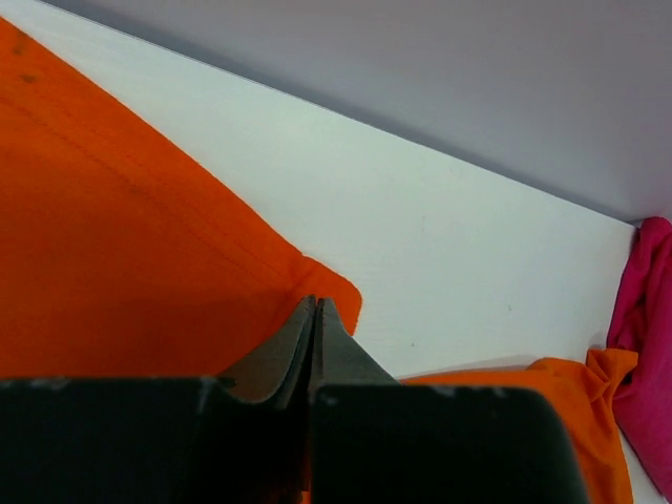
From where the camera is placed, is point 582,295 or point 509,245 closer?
point 509,245

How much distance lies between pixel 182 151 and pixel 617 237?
1.392 ft

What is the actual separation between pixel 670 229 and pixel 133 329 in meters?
0.50

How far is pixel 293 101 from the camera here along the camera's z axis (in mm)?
184

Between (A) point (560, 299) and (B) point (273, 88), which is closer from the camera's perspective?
(B) point (273, 88)

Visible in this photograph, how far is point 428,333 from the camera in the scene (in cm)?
23.0

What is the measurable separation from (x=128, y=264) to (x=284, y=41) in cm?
9.8

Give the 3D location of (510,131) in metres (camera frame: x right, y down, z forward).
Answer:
(0.097, -0.069, 0.226)

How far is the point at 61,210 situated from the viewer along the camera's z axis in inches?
5.00

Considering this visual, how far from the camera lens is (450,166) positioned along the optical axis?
0.25 metres

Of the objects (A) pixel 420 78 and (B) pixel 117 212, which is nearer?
(B) pixel 117 212

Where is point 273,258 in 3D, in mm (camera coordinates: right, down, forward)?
(-25, 1, 169)

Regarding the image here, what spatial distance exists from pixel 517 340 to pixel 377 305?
0.14 m

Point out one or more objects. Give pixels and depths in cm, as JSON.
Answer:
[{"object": "orange cloth", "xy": [127, 264], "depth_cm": 13.8}, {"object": "red shirt", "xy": [646, 348], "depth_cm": 35.7}]

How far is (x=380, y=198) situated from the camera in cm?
21.4

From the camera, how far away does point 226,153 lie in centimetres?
16.4

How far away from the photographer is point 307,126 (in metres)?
0.19

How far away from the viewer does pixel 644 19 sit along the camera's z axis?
0.14m
